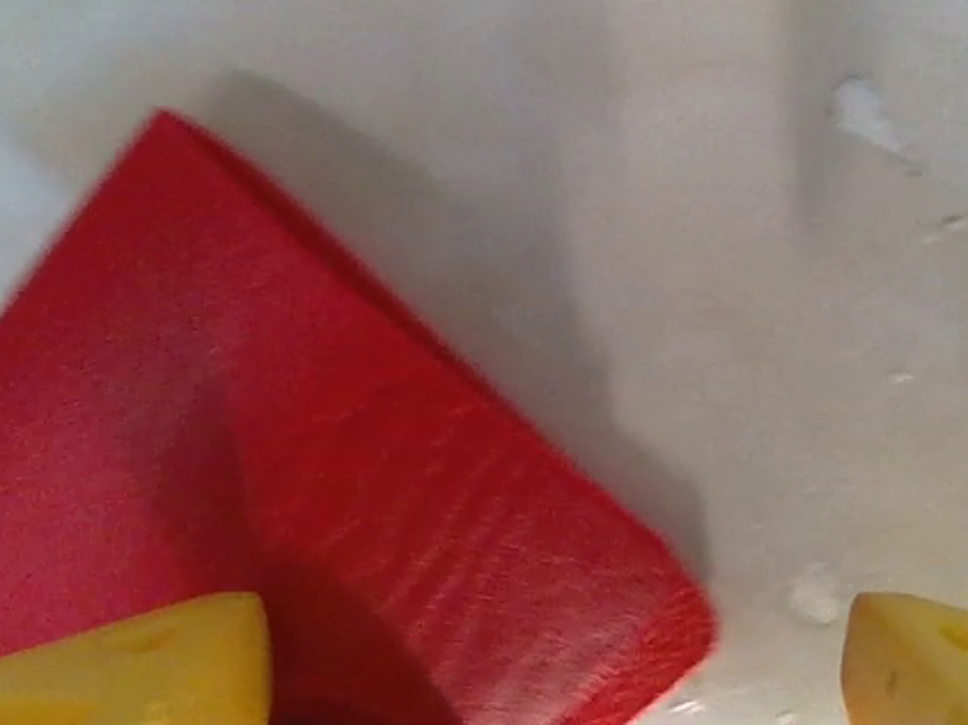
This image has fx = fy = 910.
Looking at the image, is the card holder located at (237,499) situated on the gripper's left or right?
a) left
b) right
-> a)
